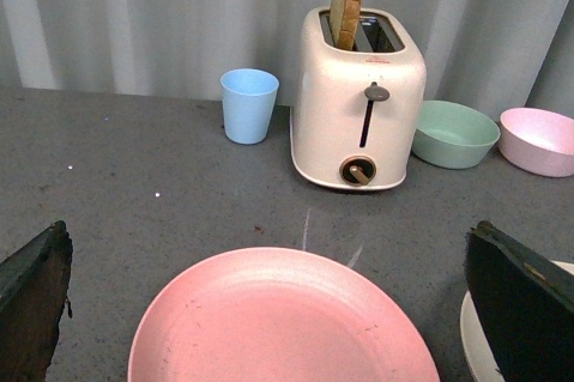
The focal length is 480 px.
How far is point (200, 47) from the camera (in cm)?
73.0
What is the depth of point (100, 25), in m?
0.735
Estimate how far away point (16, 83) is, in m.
0.812
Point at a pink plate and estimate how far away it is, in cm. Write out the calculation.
Position in the image: (263, 332)
Edges: (136, 333), (417, 333)
Apparent span = 417 − 136 = 281 px
Physical span ≈ 22.0 cm
Depth = focal length × physical span / apparent span = 480 × 22.0 / 281 = 37.6 cm
